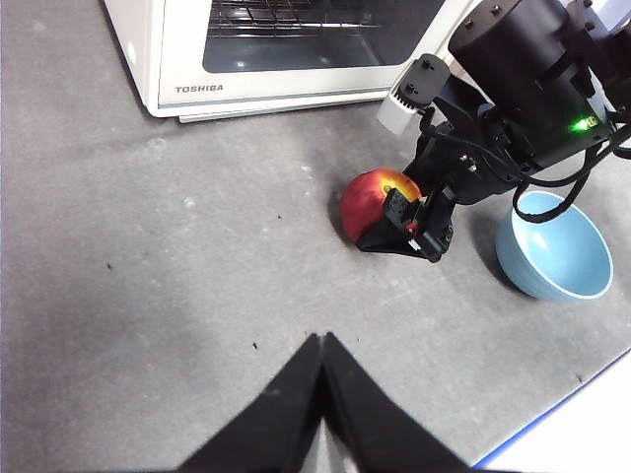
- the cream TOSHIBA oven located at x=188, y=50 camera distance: 13.4 inches
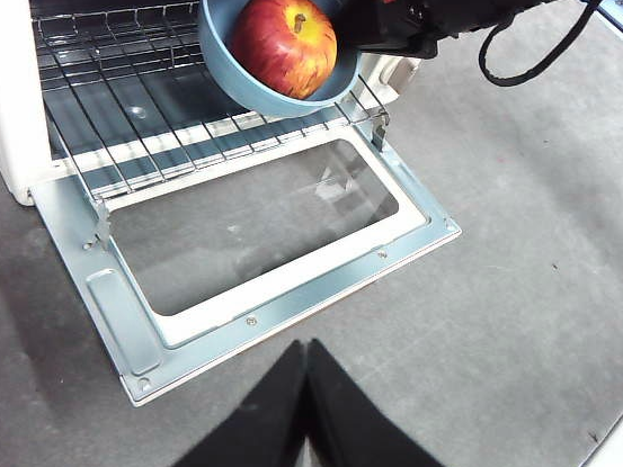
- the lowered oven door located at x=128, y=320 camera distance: 12.8 inches
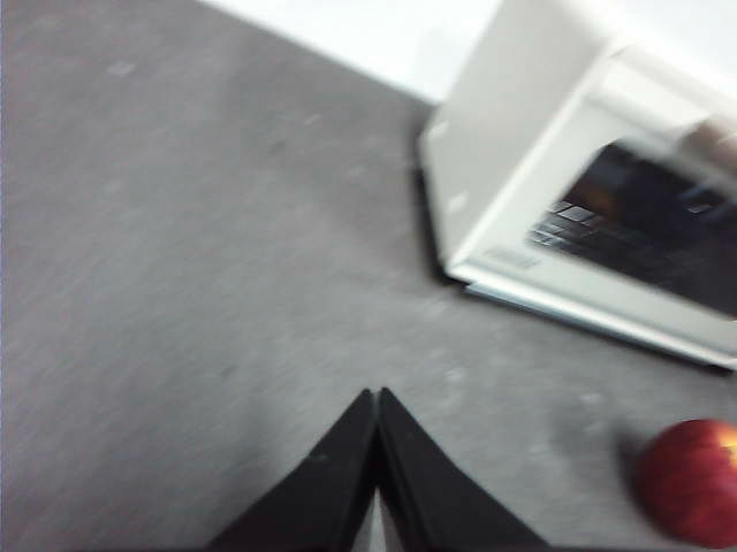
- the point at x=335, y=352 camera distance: 12.8 inches
